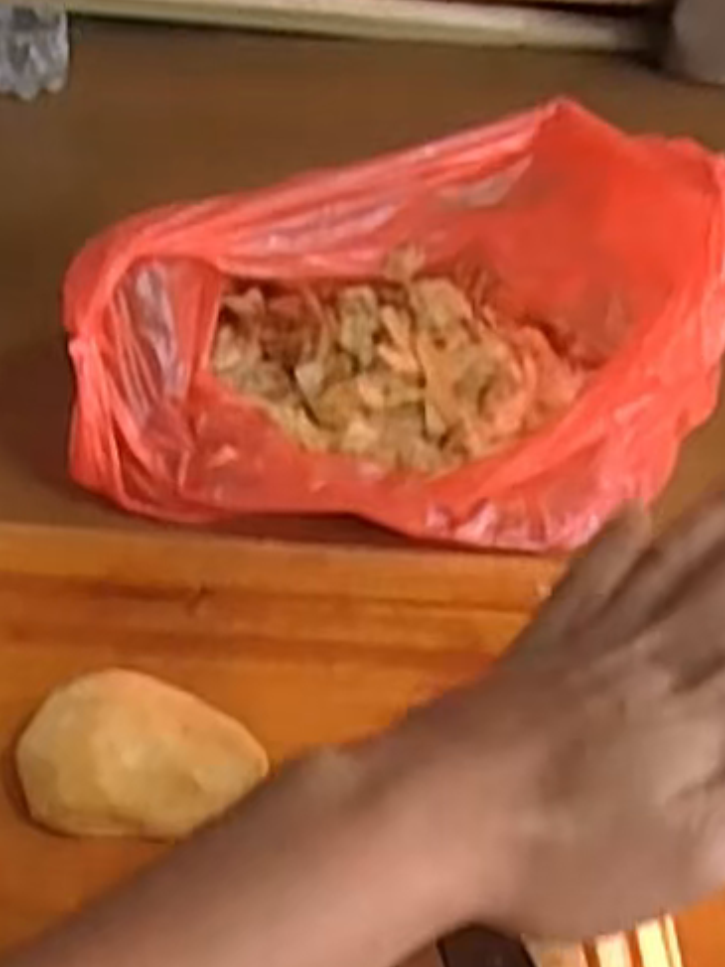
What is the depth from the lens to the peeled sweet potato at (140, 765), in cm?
46.3
